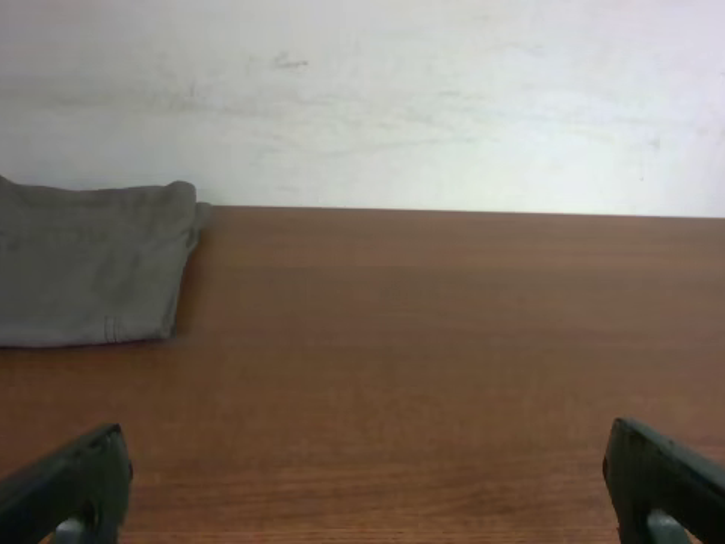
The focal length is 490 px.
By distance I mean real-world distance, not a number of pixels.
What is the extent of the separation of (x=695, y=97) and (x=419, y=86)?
0.339 metres

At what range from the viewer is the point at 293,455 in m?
0.303

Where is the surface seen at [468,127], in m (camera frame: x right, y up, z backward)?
(0.129, 0.175, -0.591)

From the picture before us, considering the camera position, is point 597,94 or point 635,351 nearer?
point 635,351

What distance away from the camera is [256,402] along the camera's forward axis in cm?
33.9

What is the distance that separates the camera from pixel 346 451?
30.8 cm

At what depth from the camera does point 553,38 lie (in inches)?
21.44

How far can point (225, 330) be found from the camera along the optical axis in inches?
16.05

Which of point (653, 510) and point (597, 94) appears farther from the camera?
point (597, 94)

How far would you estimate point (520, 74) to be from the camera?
56.4 centimetres

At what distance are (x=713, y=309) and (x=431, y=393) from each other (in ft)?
1.038

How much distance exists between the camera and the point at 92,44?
0.541 metres

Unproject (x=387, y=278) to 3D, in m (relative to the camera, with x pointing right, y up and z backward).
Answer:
(0.025, -0.007, -0.488)

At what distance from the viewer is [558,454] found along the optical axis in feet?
1.020

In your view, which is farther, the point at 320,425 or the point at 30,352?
the point at 30,352

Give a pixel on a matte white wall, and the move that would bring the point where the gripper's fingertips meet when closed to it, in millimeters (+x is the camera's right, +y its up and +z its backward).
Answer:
[493, 91], offset (152, 246, -476)

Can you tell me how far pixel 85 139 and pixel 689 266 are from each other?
0.716m

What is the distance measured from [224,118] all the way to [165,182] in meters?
0.114
